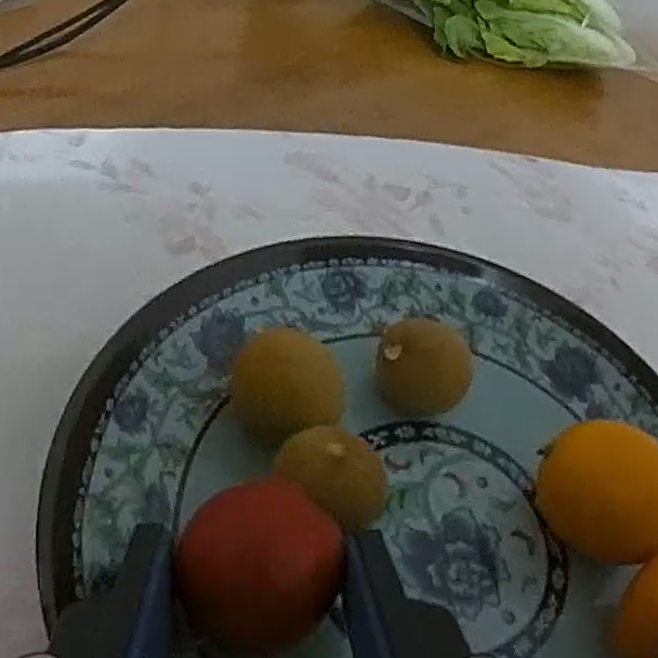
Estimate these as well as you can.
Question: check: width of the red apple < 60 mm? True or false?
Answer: True

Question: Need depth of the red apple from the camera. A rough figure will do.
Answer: 108 mm

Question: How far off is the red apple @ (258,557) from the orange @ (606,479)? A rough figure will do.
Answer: 80 mm

